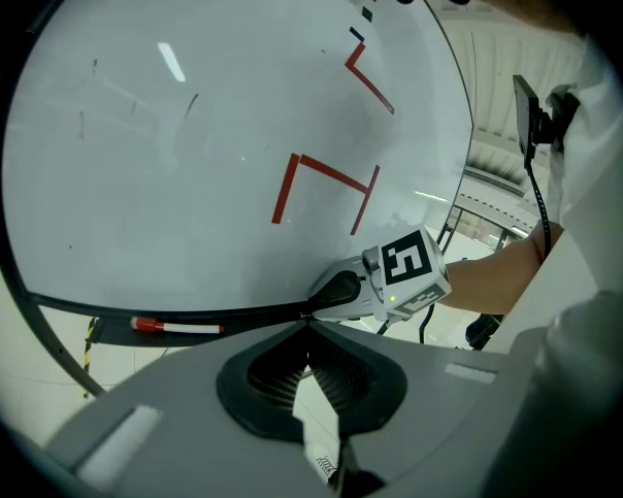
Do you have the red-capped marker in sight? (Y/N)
Y
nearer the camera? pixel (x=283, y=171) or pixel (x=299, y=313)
pixel (x=283, y=171)
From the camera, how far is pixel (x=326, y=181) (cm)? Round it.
19
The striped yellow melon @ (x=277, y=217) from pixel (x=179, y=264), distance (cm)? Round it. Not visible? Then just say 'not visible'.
not visible
